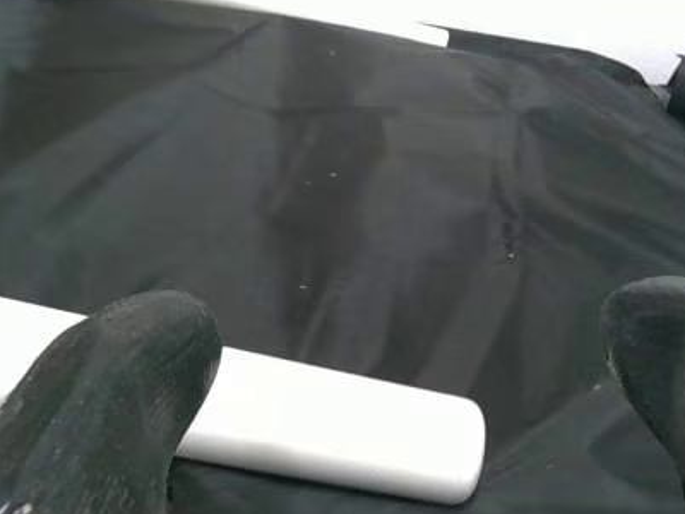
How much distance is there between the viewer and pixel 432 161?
341 mm

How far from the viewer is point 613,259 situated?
30.1cm

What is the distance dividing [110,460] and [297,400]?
4.56 inches

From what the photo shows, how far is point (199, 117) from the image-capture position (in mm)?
341

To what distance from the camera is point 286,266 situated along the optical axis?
25.5cm

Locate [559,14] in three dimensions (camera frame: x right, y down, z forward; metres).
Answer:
(0.210, -0.236, 0.660)

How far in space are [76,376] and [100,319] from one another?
0.013 metres

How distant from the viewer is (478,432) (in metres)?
0.187

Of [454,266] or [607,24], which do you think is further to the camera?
[607,24]

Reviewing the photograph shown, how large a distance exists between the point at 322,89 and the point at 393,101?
42 millimetres

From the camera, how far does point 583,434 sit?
21.0 cm

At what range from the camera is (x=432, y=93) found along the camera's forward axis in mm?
428

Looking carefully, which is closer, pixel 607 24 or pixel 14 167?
pixel 14 167

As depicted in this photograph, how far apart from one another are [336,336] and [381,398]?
0.151ft

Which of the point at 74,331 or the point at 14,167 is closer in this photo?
the point at 74,331

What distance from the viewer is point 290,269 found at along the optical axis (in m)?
0.254

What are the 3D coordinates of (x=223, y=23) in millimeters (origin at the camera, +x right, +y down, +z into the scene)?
(-91, -180, 526)

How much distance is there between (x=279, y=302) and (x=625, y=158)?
0.257m

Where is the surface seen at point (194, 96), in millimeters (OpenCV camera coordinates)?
(-77, -84, 360)

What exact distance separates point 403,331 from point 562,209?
133mm

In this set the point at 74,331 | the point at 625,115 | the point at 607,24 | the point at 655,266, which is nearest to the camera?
the point at 74,331

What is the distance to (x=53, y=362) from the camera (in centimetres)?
7.2

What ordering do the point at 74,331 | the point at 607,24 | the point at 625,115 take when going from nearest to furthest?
the point at 74,331 < the point at 625,115 < the point at 607,24
